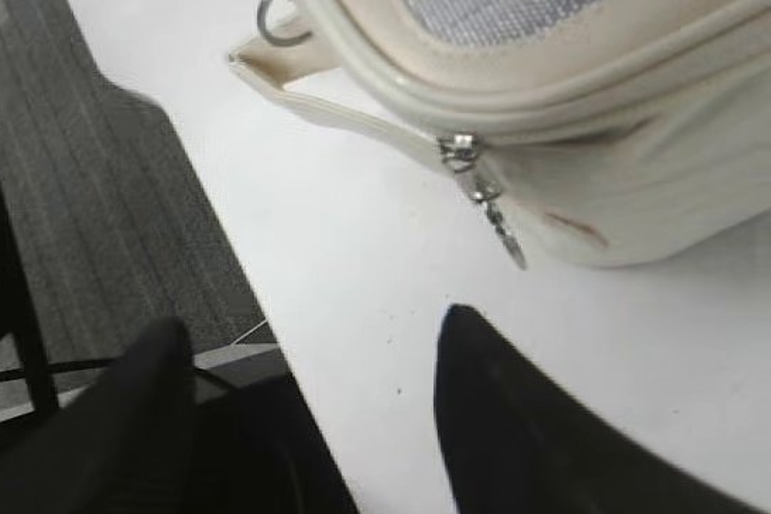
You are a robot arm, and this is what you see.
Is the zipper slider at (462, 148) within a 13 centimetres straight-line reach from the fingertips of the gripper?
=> yes
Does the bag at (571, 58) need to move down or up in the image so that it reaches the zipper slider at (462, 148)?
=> down
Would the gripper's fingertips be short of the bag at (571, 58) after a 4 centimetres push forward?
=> no
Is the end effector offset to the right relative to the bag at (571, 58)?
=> no
